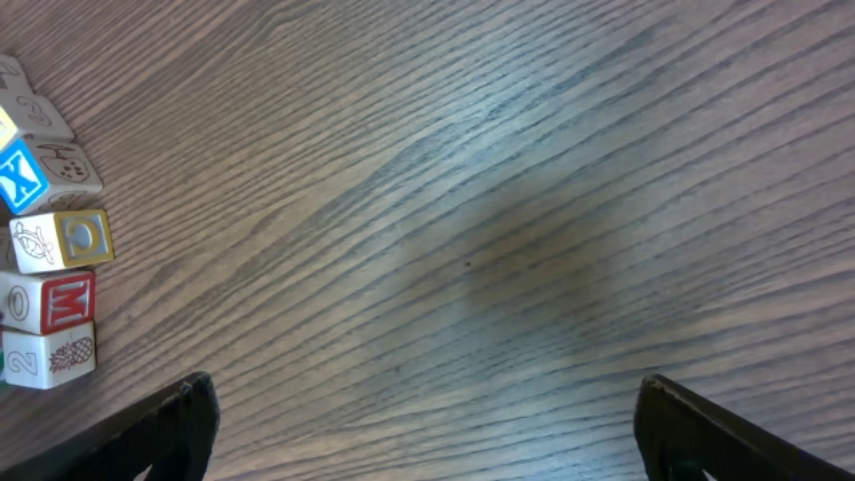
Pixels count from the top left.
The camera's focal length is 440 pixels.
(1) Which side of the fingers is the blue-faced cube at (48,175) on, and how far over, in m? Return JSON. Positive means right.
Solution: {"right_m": -0.194}
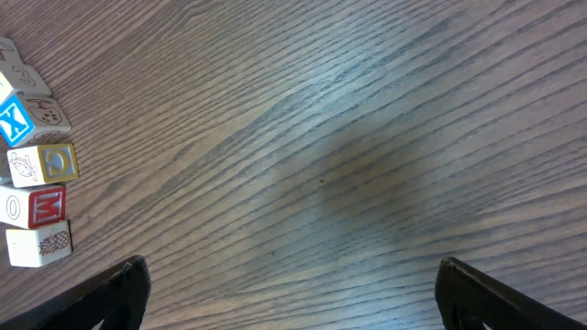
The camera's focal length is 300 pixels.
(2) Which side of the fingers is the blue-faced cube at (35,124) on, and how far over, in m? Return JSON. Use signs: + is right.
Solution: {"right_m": -0.191}
